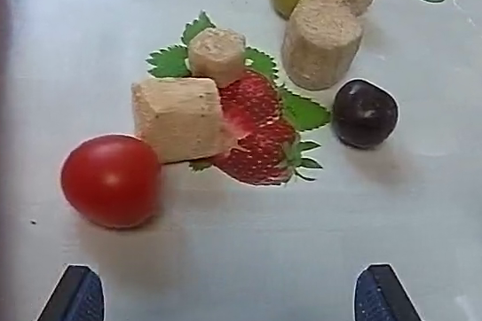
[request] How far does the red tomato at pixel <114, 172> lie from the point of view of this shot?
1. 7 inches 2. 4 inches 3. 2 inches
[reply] 1. 7 inches
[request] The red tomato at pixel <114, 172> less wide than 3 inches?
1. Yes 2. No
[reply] 1. Yes
